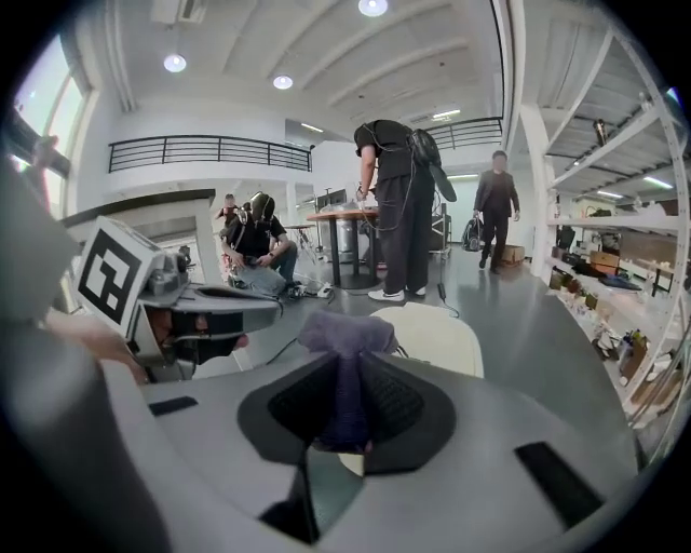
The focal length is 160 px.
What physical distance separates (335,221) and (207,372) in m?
1.56

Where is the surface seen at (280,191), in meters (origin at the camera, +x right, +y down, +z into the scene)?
(-2.328, -2.815, 5.154)

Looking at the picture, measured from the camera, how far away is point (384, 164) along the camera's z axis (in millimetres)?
994

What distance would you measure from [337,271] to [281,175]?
4.74 m

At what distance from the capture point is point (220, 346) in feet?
0.50

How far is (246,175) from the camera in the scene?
3.99m

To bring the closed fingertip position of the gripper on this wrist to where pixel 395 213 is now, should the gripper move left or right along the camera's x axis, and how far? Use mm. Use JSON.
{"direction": "right", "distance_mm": 349}

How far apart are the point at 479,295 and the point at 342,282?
55.12 inches

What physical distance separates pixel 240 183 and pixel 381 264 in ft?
16.05

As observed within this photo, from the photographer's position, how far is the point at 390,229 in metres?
1.11

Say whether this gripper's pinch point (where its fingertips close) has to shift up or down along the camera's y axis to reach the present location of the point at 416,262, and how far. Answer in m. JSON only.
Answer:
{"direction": "up", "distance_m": 0.121}

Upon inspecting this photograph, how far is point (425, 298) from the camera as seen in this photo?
4.242 ft

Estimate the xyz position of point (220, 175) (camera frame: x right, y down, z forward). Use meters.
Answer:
(-3.538, -2.713, 3.504)

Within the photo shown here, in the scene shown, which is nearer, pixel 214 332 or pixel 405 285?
pixel 214 332

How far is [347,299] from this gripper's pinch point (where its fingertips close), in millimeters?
1291

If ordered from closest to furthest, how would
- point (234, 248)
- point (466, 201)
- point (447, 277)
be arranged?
point (234, 248), point (447, 277), point (466, 201)

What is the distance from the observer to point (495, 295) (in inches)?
46.35

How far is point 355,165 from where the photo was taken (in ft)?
12.70

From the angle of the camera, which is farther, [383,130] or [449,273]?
[449,273]

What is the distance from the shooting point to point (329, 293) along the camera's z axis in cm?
153.0

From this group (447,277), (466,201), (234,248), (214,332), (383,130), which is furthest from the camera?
(466,201)

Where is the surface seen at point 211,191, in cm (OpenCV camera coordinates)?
(-44.6, -26.4, 41.1)

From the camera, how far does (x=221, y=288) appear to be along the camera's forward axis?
168mm

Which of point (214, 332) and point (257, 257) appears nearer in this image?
point (214, 332)

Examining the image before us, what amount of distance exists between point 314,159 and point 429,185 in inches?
210.40

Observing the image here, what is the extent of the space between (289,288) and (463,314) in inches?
57.23

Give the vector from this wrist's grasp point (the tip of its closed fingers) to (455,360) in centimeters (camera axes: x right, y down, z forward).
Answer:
(16.4, 7.5, 8.5)
